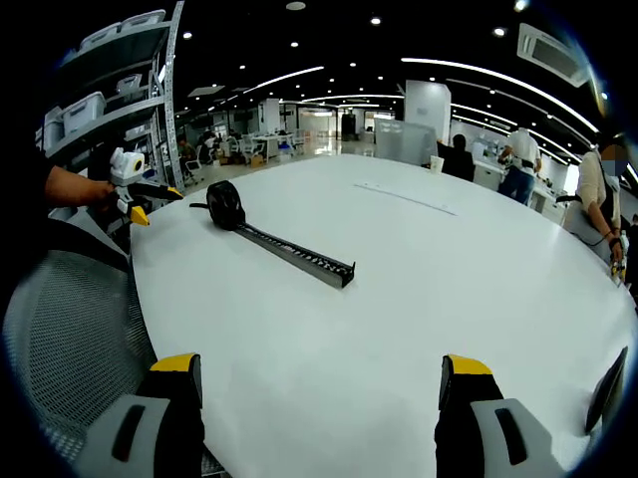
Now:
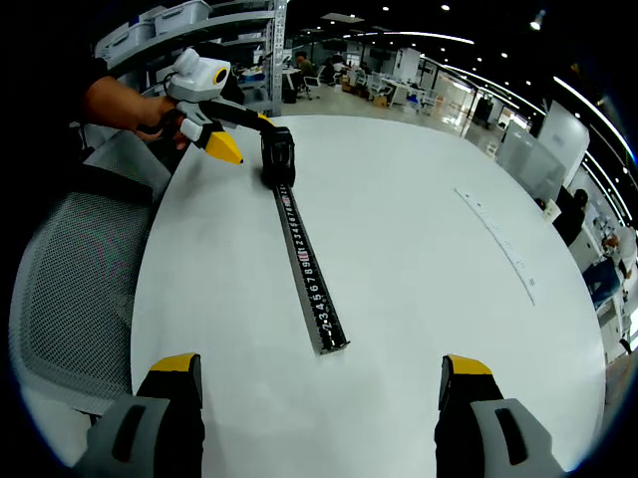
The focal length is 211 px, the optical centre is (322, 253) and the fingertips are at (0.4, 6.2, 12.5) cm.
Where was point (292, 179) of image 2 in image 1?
[243, 218]
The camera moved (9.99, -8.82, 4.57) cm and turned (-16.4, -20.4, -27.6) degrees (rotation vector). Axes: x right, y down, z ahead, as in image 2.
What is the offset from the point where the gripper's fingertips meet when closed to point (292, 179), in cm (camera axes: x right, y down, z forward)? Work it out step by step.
Match in image 1: (243, 218)
Lens distortion: small
With the camera's turn undone = (243, 218) rotated by (16.4, 20.4, 27.6) degrees = (356, 139)
Disparity in x = 356 − 292 = 64 px
Pixels from centre = 356 − 322 = 34 px
Depth = (focal length × move right − pixels from centre × move ahead) / disparity = (211 × 9.99 − 34 × 4.57) / 64 = (2107.89 − 155.38) / 64 = 1952.51 / 64 = 30.5 cm
Right of the camera ≈ -4.5 cm
Down from the camera ≈ -11.3 cm
From the fingertips = (right, down, depth) − fingertips = (-4.5, -11.3, 30.5) − (0.4, 6.2, 12.5) = (-4.9, -17.5, 18.0) cm
Is that point where the fingertips would close? no
